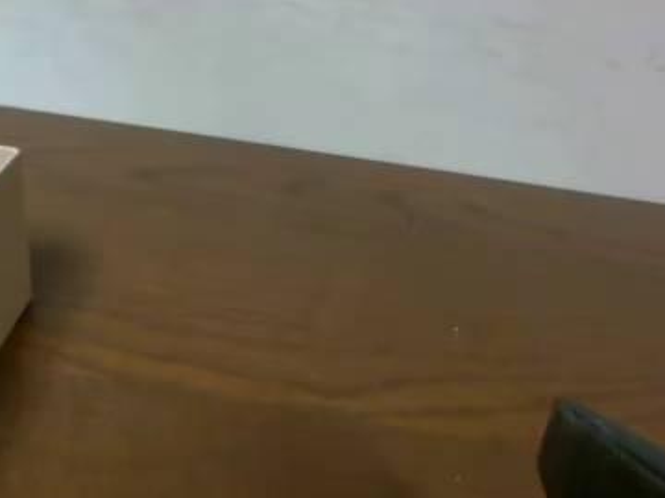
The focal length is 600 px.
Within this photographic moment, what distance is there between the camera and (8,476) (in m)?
0.253

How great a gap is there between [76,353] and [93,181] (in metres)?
0.203

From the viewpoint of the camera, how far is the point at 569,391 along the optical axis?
383 millimetres

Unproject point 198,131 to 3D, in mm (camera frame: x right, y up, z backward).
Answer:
(-137, 120, -594)

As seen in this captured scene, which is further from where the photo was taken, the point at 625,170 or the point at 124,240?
the point at 625,170

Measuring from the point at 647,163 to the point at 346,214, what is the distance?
0.318 metres

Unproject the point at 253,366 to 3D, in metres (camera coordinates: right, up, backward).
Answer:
(-0.046, -0.067, -0.343)

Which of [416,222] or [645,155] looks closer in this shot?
[416,222]

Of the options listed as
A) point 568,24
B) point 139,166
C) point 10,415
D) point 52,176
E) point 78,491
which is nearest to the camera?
point 78,491

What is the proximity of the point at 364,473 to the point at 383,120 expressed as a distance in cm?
37.7

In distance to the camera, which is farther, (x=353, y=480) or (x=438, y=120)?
(x=438, y=120)

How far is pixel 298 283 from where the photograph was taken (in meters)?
0.419

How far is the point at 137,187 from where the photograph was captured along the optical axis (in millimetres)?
487

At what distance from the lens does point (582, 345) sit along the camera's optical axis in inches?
16.68

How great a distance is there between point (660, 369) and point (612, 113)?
0.276 meters

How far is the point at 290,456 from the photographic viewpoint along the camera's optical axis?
29.8cm

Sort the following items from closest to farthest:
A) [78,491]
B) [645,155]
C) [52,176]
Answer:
[78,491], [52,176], [645,155]

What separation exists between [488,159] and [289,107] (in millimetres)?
205

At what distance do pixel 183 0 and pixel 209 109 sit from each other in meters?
0.106

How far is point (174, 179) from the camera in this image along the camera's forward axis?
0.507 meters

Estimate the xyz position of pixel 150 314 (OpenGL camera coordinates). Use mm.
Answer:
(-113, -41, -360)

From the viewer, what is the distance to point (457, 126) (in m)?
0.600

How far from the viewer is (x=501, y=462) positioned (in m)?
0.326
